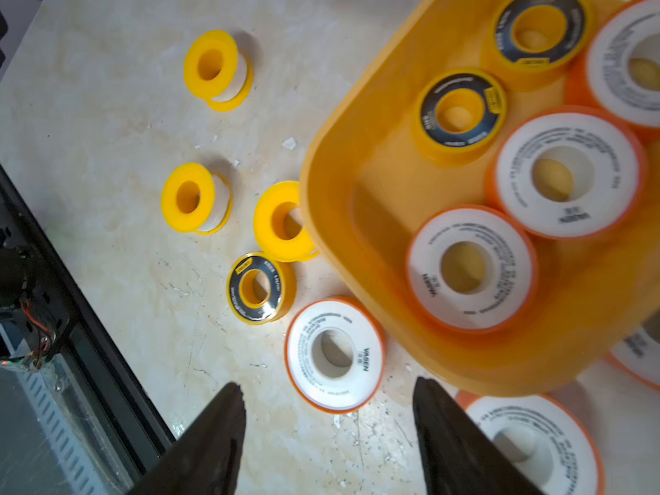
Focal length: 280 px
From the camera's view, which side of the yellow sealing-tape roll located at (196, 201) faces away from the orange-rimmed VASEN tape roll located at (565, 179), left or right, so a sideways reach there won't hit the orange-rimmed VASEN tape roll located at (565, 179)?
Left.
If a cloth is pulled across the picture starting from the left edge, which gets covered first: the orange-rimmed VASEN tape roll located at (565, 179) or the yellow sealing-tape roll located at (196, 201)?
The yellow sealing-tape roll.
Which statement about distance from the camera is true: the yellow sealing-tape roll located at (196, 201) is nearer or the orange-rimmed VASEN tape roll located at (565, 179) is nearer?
The orange-rimmed VASEN tape roll is nearer.
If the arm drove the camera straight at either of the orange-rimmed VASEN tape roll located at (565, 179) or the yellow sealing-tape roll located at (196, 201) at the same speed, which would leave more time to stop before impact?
The yellow sealing-tape roll.
